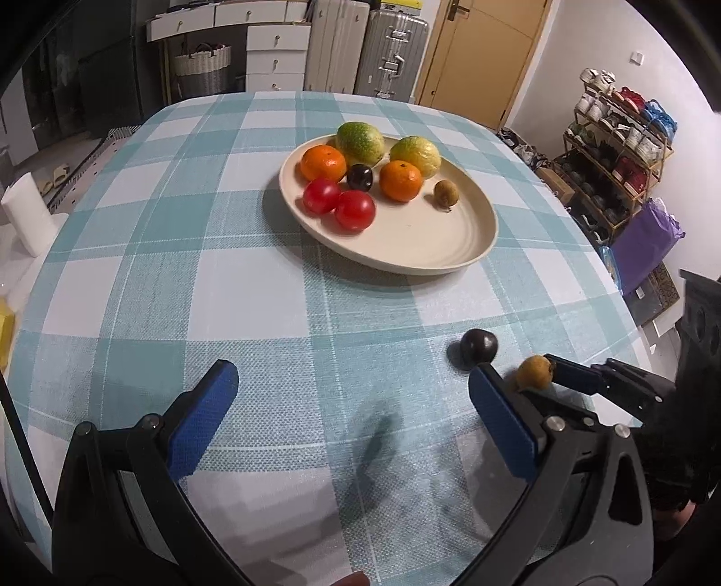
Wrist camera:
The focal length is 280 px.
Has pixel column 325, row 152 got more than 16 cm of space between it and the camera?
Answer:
Yes.
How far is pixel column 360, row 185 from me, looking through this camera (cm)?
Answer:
26.0
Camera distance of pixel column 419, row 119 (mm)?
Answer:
486
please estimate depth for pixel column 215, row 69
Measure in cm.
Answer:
112.7
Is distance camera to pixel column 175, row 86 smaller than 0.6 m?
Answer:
No.
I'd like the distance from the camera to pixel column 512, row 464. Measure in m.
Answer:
0.065
